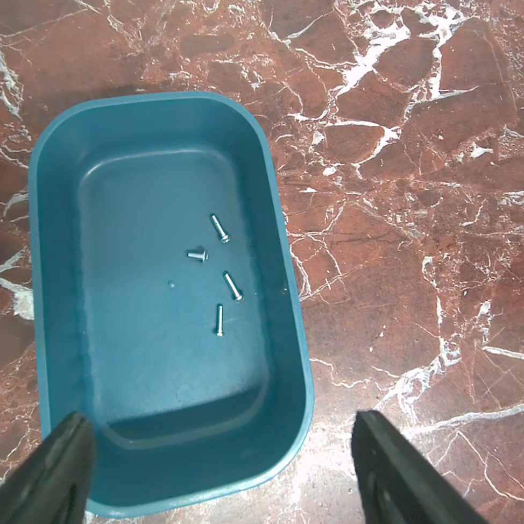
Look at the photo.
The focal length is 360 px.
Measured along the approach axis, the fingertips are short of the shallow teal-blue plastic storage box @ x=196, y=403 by 127 millimetres.
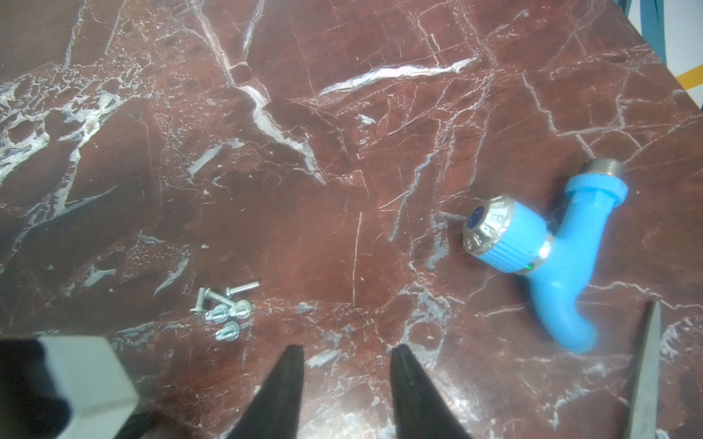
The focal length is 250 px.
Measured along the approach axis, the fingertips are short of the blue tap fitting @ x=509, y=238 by 53 millimetres.
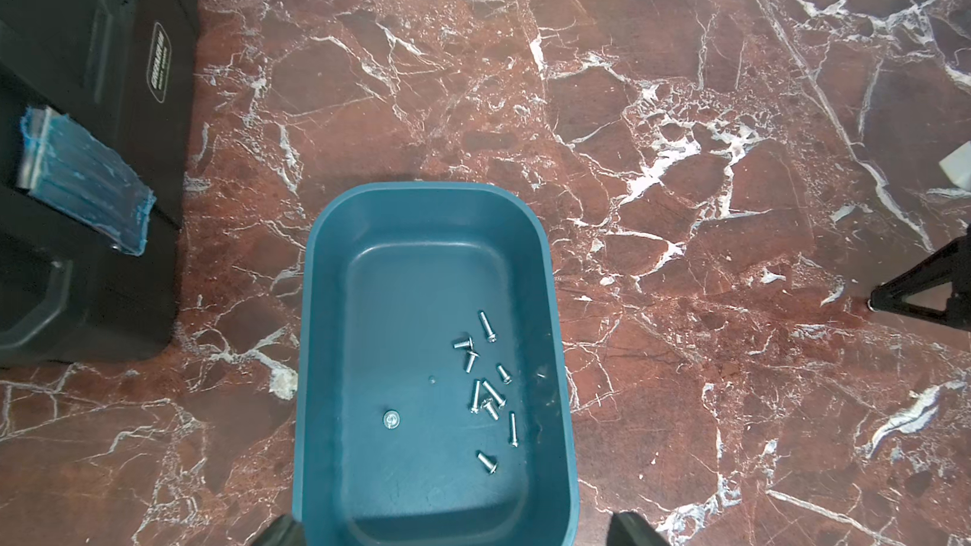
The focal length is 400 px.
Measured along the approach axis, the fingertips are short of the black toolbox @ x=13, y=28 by 157 millimetres.
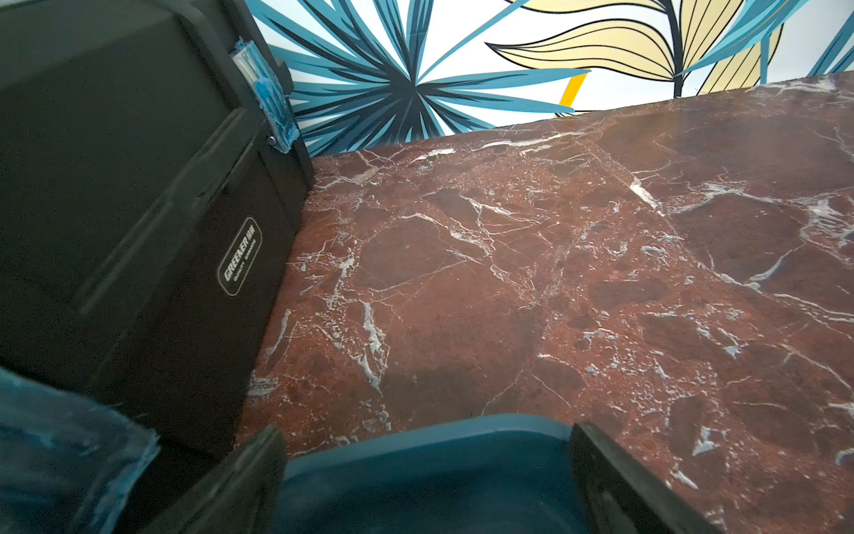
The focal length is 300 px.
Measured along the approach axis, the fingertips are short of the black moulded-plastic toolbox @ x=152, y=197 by 78 millimetres.
